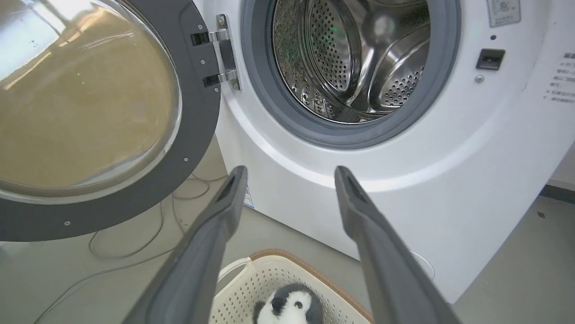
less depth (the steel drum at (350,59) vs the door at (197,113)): the door
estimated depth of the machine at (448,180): 0.306 metres
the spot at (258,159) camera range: 0.530 metres
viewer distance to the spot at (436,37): 0.247 metres
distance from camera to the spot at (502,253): 0.529 metres
